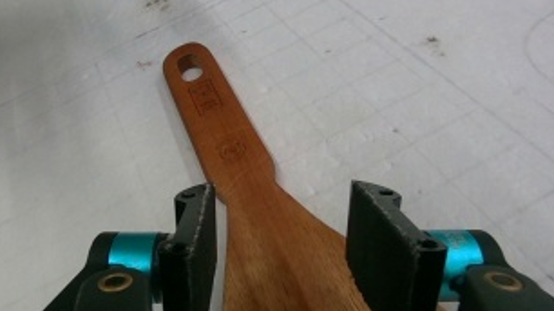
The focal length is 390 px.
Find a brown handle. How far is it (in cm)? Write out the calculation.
Location: (236, 160)
Edges: (189, 134), (241, 108)
Span in pixels = sqrt((241 - 189)**2 + (134 - 108)**2) = 58 px
True span ~ 2.4 cm
Depth = focal length * true span / span in pixels = 390 * 2.4 / 58 = 16.1 cm
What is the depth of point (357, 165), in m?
0.143
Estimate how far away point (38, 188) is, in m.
0.173
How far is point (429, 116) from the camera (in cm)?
14.7
